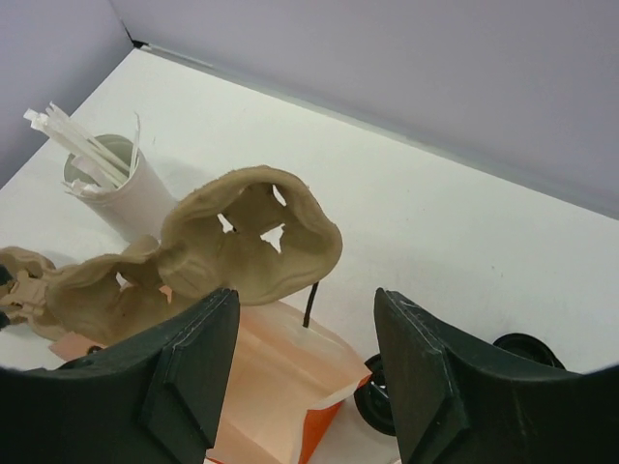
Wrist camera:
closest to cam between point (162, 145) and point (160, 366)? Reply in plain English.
In this photo, of point (162, 145) and point (160, 366), the one closer to the camera is point (160, 366).
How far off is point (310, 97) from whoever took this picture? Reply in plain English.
The range from the camera to point (310, 97) is 73.4 cm.
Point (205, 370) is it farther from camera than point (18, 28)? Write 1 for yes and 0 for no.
0
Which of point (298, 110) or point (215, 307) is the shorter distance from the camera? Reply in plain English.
In the depth comparison of point (298, 110) and point (215, 307), the closer one is point (215, 307).
